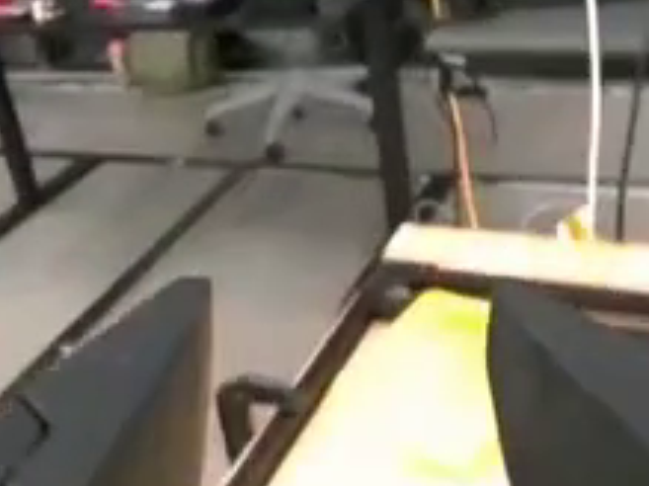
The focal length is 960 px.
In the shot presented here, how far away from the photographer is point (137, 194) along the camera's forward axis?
3144 millimetres

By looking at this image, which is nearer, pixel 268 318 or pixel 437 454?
pixel 437 454

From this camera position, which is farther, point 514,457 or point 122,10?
point 122,10

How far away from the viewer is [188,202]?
9.987 ft

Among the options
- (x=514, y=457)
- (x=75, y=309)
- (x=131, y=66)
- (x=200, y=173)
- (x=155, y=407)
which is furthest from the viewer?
(x=131, y=66)

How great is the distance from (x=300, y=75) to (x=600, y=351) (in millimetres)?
3582

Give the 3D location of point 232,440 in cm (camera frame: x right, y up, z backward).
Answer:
(-7.9, -16.4, -82.0)

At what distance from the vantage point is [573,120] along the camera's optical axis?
3.123 metres

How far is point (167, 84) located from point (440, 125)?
1.308m

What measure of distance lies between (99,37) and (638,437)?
91.89 inches

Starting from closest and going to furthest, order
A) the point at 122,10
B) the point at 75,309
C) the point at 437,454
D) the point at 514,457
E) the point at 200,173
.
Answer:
the point at 514,457 → the point at 437,454 → the point at 122,10 → the point at 75,309 → the point at 200,173

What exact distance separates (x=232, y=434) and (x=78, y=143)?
297.4cm

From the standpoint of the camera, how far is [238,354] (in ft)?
7.493

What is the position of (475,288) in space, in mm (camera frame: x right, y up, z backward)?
(141, -42, -929)

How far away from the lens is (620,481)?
0.256 feet

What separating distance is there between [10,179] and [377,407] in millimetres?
2819

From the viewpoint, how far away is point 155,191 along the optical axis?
10.327ft

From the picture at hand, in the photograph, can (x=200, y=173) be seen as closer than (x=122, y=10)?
No

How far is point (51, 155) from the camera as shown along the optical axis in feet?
11.591

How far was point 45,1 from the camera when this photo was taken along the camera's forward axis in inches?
95.39

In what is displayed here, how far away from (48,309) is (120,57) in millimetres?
1711

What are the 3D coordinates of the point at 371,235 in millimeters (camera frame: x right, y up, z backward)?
(125, 25, -2675)

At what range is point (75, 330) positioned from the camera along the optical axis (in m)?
2.483
